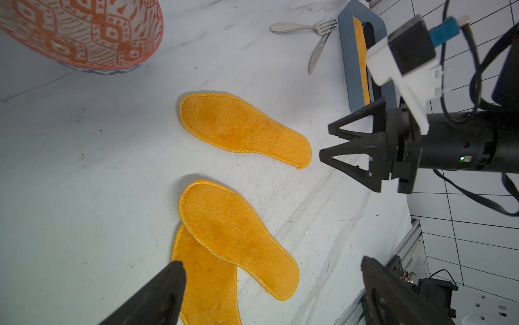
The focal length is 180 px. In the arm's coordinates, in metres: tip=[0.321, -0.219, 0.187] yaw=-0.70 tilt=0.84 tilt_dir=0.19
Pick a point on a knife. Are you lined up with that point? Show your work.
Knife: pixel (318, 51)
Where the gripper would land if lowered straight down: (194, 224)
Gap right in the picture ≈ 0.246 m
Gap up in the picture ≈ 0.326 m
Picture right, in the arm's axes = (cos(yaw), sin(yaw)) = (cos(-0.70), sin(-0.70)) = (0.765, -0.644)
Picture up, in the arm's axes = (-sin(yaw), cos(yaw)) = (0.644, 0.765)
Move = gap right × picture right + gap up × picture up = 0.246 × (0.765, -0.644) + 0.326 × (0.644, 0.765) = (0.398, 0.091) m
Target = tip + move = (0.321, -0.219) + (0.398, 0.091) = (0.719, -0.128) m
Length of the move = √(0.398² + 0.091²) = 0.408 m
Lined up (within 0.02 m)? 0.408 ≥ 0.02, so no
